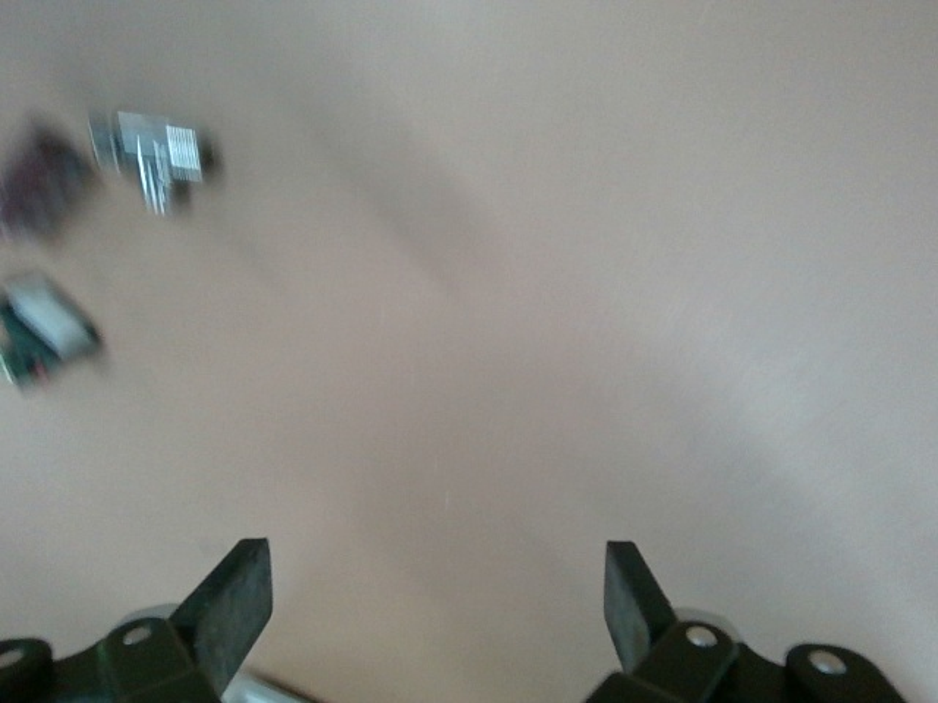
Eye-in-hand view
In a straight line, how far is the black switch seen at <44, 330> from the fingertips?
(A) 22.2in
(B) 11.9in
(C) 41.3in
(D) 6.4in

B

